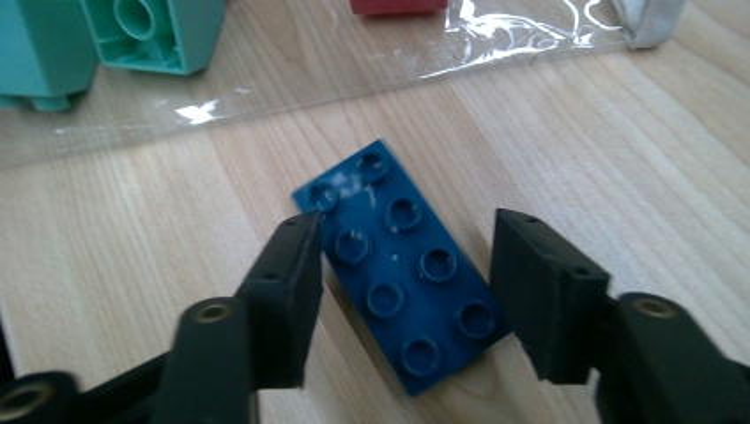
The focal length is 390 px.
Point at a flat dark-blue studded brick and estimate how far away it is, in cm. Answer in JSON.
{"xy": [398, 274], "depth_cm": 10.5}
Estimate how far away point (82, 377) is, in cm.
11.1
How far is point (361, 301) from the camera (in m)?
0.10
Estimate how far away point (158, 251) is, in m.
0.12
